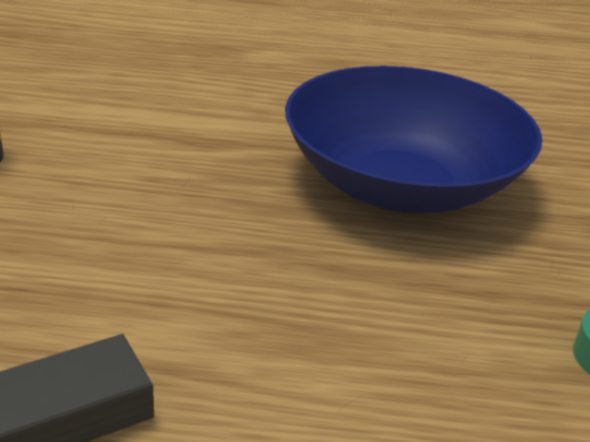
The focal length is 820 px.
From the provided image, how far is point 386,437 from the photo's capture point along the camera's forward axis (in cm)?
39.1

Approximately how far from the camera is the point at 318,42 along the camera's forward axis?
2.588 feet

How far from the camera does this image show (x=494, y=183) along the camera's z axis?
50.2 centimetres

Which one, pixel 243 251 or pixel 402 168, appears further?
pixel 402 168

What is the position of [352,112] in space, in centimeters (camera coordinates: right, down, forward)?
(4.4, -8.2, 62.1)

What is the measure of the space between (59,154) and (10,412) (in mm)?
268

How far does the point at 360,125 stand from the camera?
622 mm

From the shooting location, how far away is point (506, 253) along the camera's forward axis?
1.716 feet

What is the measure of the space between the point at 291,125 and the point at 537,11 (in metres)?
0.486

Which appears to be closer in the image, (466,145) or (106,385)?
(106,385)

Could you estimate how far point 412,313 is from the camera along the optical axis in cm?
46.8

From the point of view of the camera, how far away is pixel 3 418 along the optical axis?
13.87 inches

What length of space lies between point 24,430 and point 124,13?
0.557m

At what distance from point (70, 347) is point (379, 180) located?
0.202 meters

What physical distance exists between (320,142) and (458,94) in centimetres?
11.6

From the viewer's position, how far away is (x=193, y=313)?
1.488ft

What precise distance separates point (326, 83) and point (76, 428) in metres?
0.335

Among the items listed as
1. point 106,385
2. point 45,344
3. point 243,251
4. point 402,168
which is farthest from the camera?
point 402,168

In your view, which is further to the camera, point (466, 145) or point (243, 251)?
point (466, 145)

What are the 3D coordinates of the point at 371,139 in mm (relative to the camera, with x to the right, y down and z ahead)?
(57, -62, 620)

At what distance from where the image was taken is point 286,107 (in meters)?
0.560

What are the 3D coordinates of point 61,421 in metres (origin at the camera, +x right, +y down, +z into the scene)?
(-0.103, 0.088, 0.358)

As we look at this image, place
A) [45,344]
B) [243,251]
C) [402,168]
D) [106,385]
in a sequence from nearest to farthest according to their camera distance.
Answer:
[106,385], [45,344], [243,251], [402,168]
